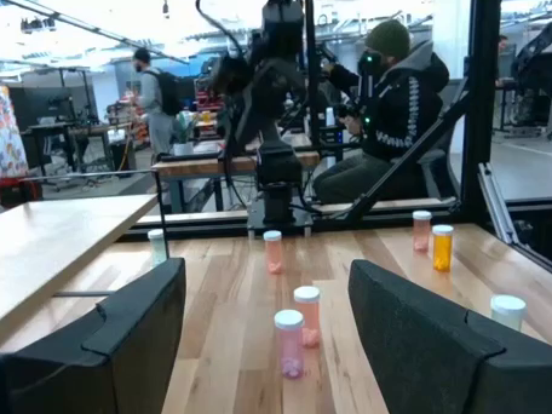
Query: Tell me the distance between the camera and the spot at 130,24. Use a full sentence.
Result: The depth of the spot at 130,24 is 420 cm.
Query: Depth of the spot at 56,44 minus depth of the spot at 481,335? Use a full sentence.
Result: The difference in camera distance, the spot at 56,44 minus the spot at 481,335, is 408 cm.
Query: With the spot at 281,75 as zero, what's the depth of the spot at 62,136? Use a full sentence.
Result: The spot at 62,136 is farther from the camera than the spot at 281,75 by 364 cm.
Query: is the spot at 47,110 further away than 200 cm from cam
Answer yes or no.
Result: Yes.
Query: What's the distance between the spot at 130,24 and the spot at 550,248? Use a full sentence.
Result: Taking depth into account, the spot at 130,24 and the spot at 550,248 are 454 cm apart.
